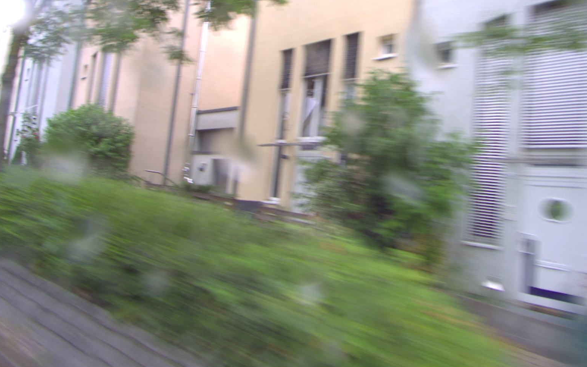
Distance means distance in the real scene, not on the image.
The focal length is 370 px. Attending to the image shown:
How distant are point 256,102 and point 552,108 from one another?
7272 millimetres

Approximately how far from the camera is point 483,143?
660cm

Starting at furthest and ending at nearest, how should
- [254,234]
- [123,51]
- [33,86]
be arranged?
[33,86], [254,234], [123,51]

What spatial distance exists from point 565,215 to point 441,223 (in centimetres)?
200

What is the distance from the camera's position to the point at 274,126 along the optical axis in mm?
10300

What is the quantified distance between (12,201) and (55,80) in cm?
1406

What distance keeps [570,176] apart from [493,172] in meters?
1.13

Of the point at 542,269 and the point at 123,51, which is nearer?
the point at 123,51

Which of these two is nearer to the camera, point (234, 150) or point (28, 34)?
point (28, 34)

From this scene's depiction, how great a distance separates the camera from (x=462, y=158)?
5.72 meters

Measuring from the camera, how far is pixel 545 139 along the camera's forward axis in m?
5.97

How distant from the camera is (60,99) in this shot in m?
14.8

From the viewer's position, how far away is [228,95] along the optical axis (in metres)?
14.1

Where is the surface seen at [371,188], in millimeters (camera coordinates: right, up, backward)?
(1322, -78, -6248)

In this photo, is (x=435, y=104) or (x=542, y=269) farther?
(x=435, y=104)

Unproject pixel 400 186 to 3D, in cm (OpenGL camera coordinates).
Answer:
(182, -5, -625)

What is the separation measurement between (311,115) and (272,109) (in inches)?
64.4

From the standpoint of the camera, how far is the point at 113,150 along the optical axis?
1057 centimetres

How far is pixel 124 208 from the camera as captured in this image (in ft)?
10.8

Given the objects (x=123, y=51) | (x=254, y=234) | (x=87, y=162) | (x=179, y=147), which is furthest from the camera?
(x=179, y=147)

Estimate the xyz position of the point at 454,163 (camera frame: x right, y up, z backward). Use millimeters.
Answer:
(2669, 311, -6067)

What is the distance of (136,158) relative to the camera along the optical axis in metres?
11.7

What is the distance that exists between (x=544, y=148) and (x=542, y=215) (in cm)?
109
